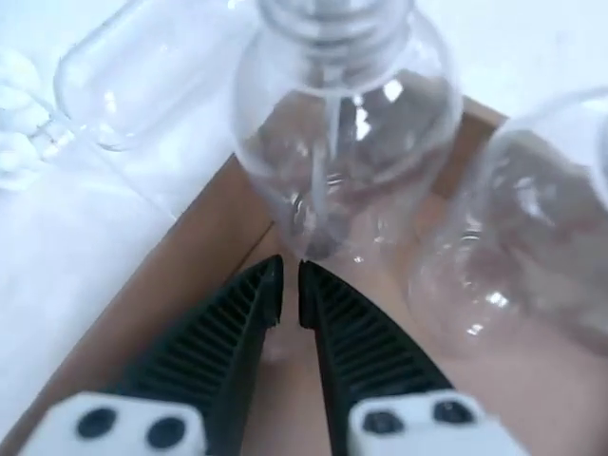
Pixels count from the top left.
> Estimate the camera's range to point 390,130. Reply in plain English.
Estimated at 18.1 cm.
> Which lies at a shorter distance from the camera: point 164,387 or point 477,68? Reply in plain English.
The closer one is point 164,387.
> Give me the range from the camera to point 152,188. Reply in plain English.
The camera is 19.6 cm from point 152,188.
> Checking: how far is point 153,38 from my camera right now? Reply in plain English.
Approximately 22.0 cm.
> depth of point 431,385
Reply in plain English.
It's about 8.7 cm away.
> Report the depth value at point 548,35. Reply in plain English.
Point 548,35 sits about 17.9 cm away.
